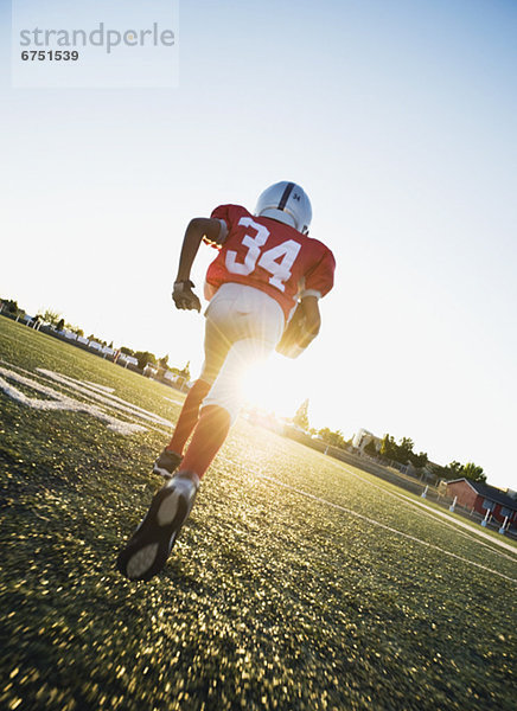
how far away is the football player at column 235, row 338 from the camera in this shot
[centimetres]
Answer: 140.5
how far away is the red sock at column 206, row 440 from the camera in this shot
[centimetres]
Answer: 118.6
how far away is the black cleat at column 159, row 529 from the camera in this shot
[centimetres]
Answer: 91.5
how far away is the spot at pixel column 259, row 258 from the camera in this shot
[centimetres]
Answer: 146.2
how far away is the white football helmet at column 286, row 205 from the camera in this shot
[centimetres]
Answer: 169.3
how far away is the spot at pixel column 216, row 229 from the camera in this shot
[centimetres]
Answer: 155.8
